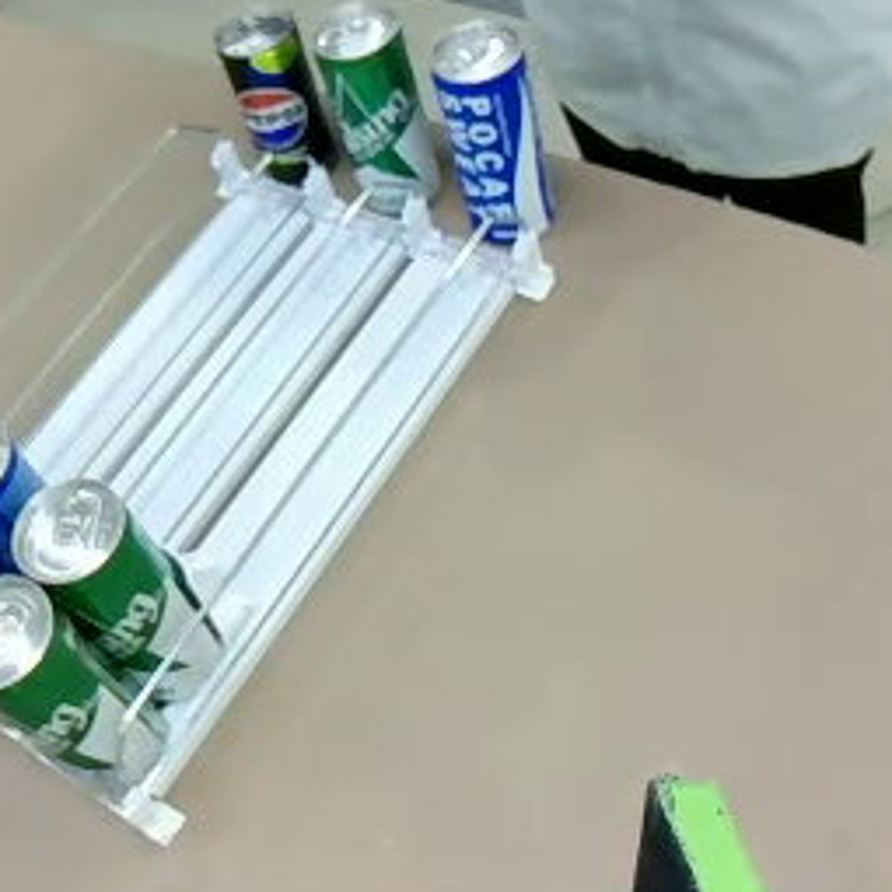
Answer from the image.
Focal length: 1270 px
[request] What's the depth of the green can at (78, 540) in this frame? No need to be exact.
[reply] Approximately 0.52 meters.
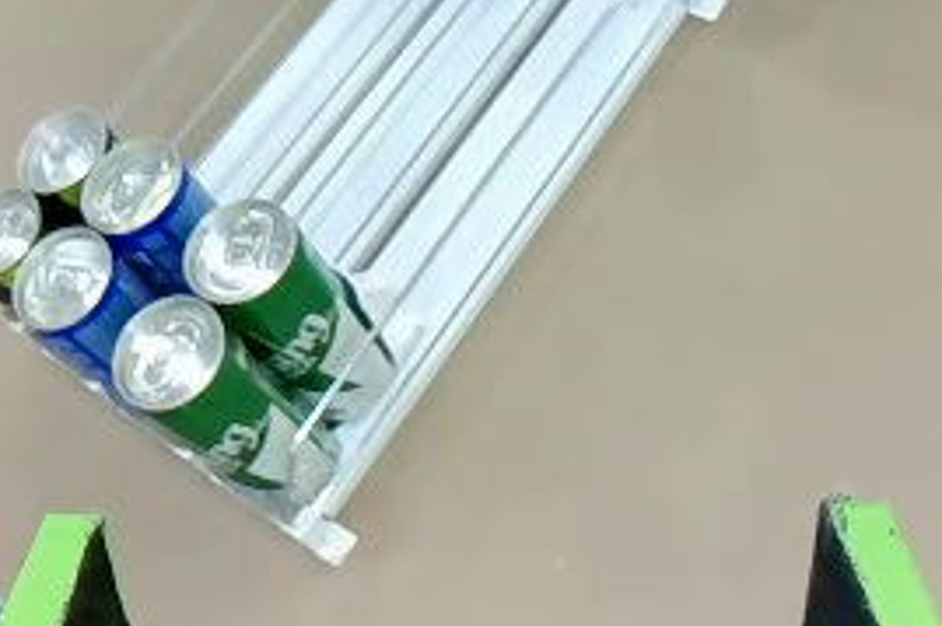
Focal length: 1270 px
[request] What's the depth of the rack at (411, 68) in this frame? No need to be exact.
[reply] Approximately 0.74 meters.
